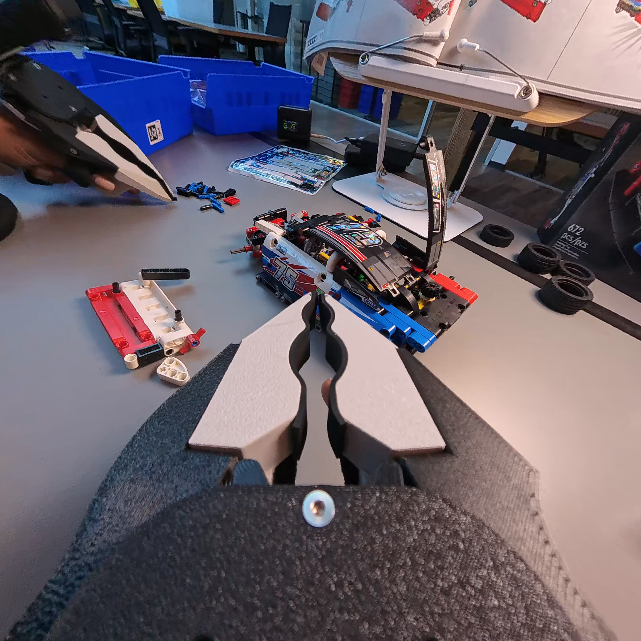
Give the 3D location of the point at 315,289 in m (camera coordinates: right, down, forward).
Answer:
(-0.004, -0.026, 0.230)

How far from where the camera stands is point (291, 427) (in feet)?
0.227

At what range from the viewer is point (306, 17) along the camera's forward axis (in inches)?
159.47

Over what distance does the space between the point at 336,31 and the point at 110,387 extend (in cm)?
47.8

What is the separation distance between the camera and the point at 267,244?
0.258 metres

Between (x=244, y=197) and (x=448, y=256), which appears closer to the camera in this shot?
(x=448, y=256)

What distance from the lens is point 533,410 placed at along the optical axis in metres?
0.213

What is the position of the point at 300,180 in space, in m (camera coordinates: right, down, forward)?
(-0.034, -0.243, 0.465)

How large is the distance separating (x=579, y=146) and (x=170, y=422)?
1.804m

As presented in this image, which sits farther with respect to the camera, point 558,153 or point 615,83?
point 558,153

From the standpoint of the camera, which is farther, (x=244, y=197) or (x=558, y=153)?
(x=558, y=153)

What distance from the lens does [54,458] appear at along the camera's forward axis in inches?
6.09

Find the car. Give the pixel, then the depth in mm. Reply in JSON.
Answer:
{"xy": [350, 267], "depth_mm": 221}

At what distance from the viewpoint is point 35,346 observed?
20.1 cm

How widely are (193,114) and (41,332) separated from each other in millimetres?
593

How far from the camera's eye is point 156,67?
51.1 centimetres

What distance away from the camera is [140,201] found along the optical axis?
0.360 m

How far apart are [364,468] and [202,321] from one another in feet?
0.663
